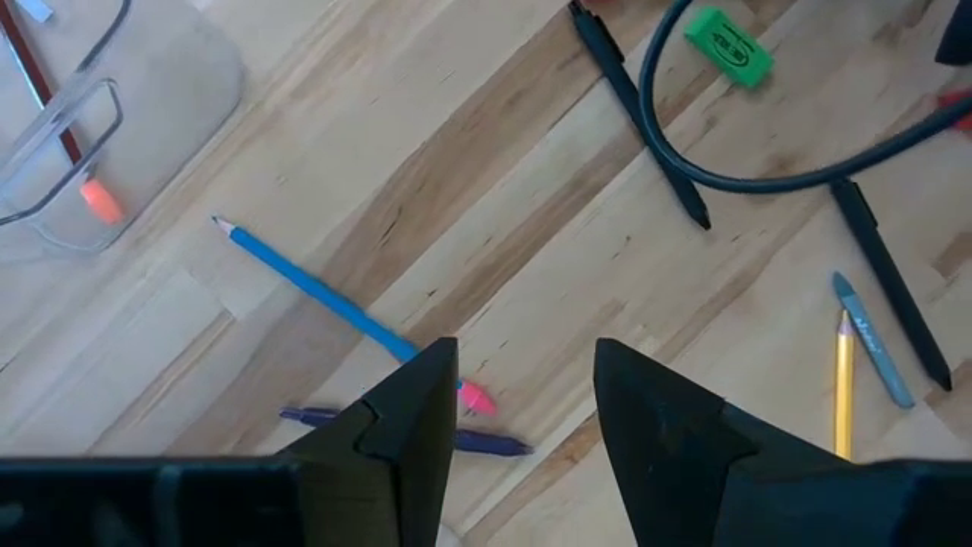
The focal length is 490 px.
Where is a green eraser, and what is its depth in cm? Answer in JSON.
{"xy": [734, 50], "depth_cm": 27.3}
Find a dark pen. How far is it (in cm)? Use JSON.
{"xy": [593, 29], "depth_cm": 26.9}
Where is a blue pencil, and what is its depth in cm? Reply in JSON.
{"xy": [474, 395], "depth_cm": 28.0}
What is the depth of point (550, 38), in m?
0.275
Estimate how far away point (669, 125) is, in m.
0.279
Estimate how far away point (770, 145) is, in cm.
28.1
